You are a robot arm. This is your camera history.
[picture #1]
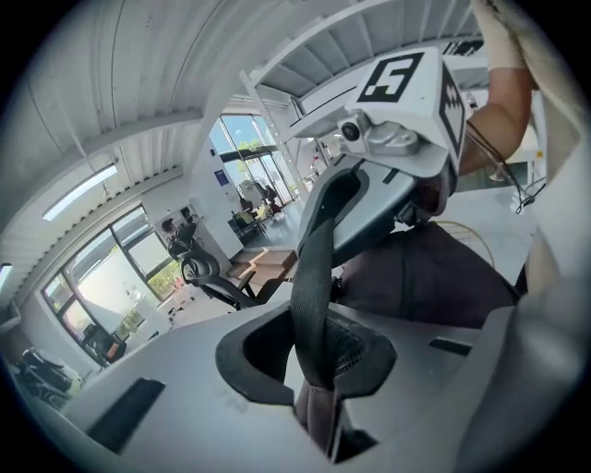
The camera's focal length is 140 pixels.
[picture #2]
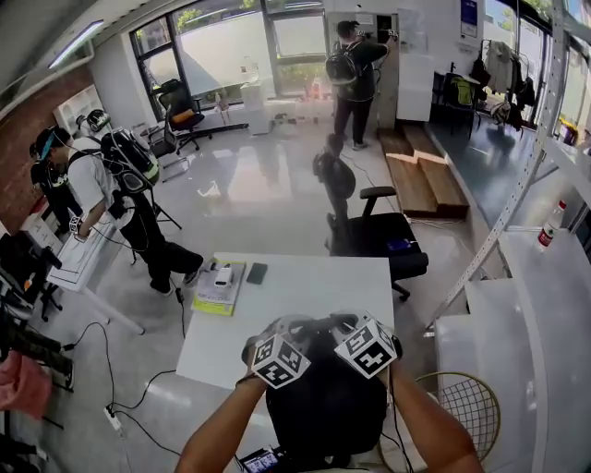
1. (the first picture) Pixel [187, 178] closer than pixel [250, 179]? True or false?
True.
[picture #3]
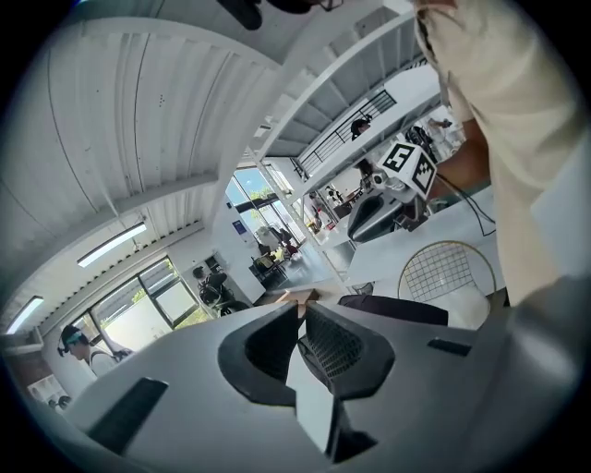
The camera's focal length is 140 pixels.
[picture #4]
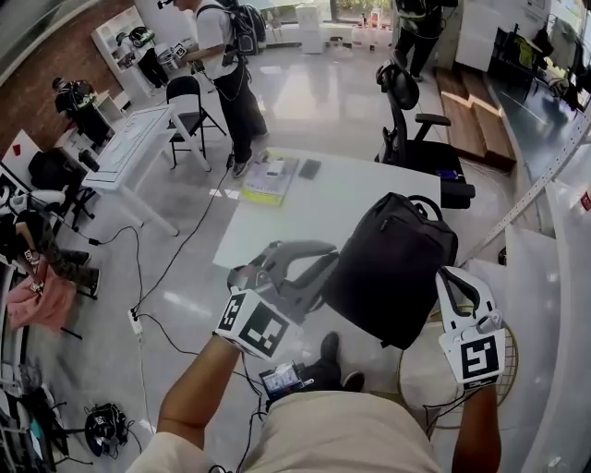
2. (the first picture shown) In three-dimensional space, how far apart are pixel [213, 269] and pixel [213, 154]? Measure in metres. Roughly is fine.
Around 4.2 m, point to point.
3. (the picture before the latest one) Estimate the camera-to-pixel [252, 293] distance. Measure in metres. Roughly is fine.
Maybe 3.3 m.
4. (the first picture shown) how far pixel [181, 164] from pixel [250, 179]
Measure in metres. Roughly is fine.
That's roughly 2.1 m.
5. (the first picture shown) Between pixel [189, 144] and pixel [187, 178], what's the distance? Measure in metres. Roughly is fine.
It's about 1.1 m.
